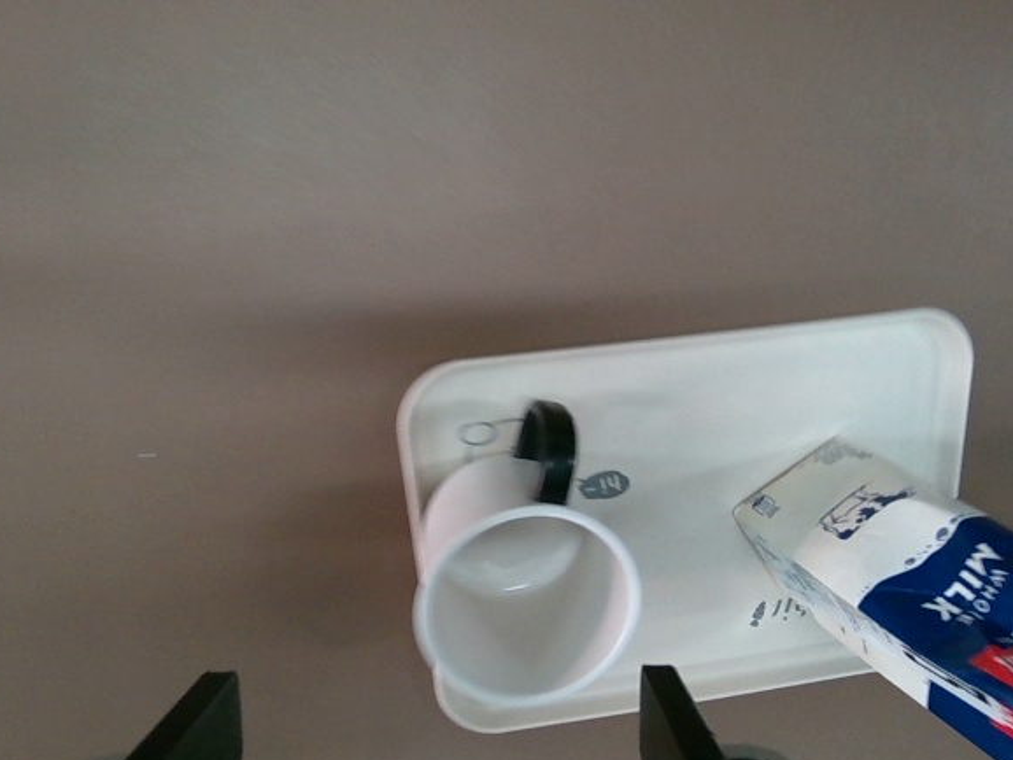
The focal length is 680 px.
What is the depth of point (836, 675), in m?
0.411
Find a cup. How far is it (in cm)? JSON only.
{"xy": [530, 594], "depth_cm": 38.0}
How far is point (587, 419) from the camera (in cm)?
35.7
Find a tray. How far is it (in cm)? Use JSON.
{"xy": [689, 421], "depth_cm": 36.4}
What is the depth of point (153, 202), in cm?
30.6
